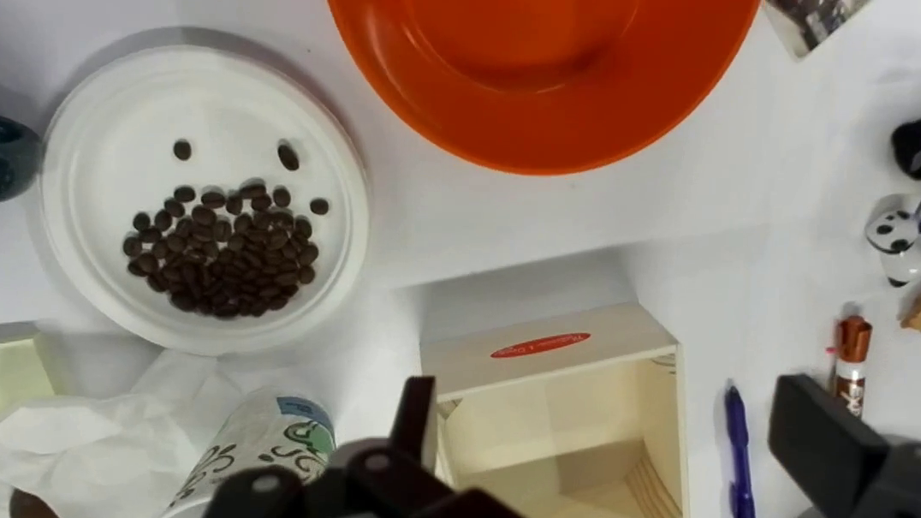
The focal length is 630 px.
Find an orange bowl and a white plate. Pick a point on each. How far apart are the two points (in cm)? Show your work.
Orange bowl: at (541, 84), depth ≈ 29.1 cm
White plate: at (199, 95), depth ≈ 28.1 cm
Gap in the image plane ≈ 15.4 cm
Depth gap = 29.1 - 28.1 = 1.0 cm
Straight-line distance = √(gap in the image plane² + depth gap²) = √(15.4² + 1.0²) = 15.4 cm
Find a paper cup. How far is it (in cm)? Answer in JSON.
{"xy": [275, 433], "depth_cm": 30.1}
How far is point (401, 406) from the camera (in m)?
0.140
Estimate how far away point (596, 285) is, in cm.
35.8
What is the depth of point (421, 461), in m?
0.126
